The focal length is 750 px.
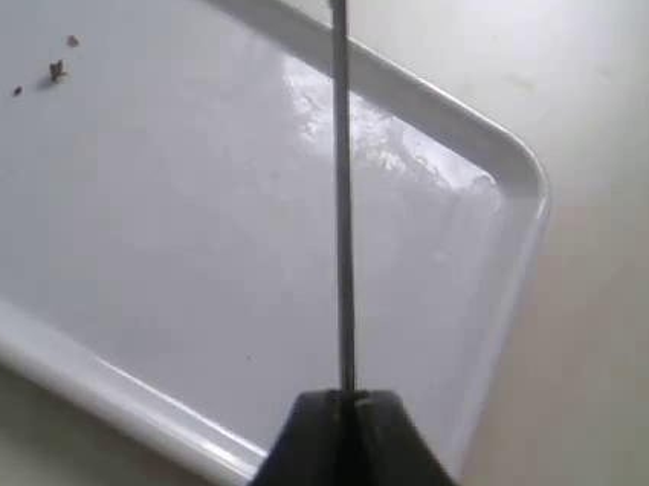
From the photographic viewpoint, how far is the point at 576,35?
39.8cm

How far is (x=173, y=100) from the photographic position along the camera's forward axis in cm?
29.8

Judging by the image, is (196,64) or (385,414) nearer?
(385,414)

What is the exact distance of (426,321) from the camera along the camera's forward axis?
28.5 centimetres

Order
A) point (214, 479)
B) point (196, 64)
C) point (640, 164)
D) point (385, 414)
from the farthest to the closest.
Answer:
1. point (640, 164)
2. point (196, 64)
3. point (214, 479)
4. point (385, 414)

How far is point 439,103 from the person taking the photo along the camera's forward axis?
334 mm

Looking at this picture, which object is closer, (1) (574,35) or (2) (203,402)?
(2) (203,402)

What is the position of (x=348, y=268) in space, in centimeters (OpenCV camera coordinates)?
(0.9, 1.0, 28.4)

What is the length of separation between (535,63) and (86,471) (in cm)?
28.2

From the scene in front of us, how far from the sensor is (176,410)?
239mm

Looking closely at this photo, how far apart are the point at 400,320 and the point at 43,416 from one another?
0.13m

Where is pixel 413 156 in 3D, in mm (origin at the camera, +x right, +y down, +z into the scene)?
(38, -37, 322)

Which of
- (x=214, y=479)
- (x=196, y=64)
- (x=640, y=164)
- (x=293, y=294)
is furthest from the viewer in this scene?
(x=640, y=164)

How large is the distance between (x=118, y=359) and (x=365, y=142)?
0.14 m

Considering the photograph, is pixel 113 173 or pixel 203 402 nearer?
pixel 203 402

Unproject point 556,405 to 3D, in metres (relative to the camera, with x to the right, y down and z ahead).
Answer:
(0.089, 0.062, 0.286)

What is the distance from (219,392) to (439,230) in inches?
4.52

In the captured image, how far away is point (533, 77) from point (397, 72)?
0.08 metres

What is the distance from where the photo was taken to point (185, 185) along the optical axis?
11.04 inches

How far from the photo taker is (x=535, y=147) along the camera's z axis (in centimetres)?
34.9

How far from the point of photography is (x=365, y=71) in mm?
334

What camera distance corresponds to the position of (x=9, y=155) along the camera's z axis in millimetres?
266

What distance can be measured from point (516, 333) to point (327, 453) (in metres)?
0.22
